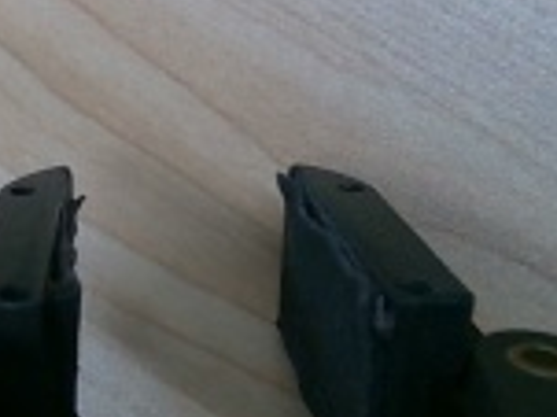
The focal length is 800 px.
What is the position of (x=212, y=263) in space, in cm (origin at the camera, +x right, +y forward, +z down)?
(-1.0, 11.8, 0.8)

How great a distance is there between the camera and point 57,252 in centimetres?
8.2

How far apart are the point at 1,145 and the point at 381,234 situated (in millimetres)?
66

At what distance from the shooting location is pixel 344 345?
7.9 centimetres

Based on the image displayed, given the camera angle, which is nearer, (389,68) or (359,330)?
(359,330)

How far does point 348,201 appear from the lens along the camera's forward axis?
3.45 inches

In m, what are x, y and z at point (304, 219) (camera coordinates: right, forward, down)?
(0.002, 0.087, 0.001)

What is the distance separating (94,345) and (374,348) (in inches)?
2.26

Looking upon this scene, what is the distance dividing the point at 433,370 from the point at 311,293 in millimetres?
18

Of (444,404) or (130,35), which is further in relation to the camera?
(130,35)

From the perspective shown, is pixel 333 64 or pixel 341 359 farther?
pixel 333 64

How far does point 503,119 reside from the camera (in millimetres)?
119

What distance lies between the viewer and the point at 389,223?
0.274 feet

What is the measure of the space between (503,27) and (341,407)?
0.211 ft

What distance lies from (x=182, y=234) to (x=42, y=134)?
2.7 centimetres

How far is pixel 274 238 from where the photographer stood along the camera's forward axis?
11.8 centimetres

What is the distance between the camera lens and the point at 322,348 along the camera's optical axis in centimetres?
8.6

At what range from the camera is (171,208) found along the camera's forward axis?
0.118 meters

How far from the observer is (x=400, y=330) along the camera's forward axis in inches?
2.78

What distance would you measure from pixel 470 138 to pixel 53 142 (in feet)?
0.198

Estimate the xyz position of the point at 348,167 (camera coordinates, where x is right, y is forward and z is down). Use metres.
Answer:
(0.009, 0.119, -0.006)
